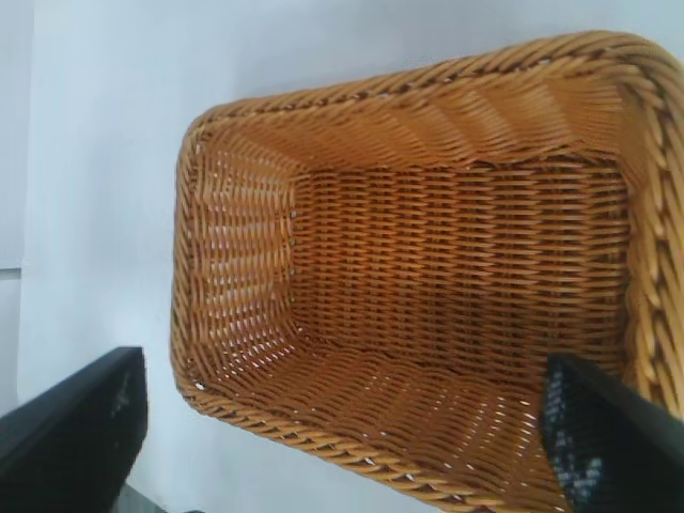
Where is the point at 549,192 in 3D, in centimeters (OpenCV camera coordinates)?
(10.4, -2.6, 28.0)

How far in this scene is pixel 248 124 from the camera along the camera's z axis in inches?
12.46

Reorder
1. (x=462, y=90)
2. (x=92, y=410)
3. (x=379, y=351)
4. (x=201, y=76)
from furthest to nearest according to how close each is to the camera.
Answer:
1. (x=201, y=76)
2. (x=379, y=351)
3. (x=462, y=90)
4. (x=92, y=410)

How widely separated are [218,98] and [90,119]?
8.12 inches

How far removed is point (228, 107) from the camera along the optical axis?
31.8 centimetres

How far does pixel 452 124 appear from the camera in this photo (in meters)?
0.267

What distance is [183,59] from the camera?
0.487m

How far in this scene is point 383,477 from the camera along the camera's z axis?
0.246m

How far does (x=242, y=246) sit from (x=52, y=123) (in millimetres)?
395

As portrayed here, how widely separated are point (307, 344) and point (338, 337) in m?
0.028

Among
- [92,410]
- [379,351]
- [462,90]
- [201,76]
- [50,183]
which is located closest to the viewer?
[92,410]

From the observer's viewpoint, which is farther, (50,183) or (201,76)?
(50,183)

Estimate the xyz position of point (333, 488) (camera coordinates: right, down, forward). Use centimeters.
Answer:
(-0.8, 16.6, 37.1)

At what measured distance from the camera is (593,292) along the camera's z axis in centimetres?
26.7

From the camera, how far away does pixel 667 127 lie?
17.4cm

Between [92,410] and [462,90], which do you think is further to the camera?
[462,90]

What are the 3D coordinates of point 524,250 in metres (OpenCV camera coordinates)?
(0.094, 0.004, 0.288)

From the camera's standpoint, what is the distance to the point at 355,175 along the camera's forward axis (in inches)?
14.03

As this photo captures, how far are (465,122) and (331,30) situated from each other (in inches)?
6.66

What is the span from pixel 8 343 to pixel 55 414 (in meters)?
0.702

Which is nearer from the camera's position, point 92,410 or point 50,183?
point 92,410

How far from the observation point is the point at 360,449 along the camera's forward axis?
0.853 feet

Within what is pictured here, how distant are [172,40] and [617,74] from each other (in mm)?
420
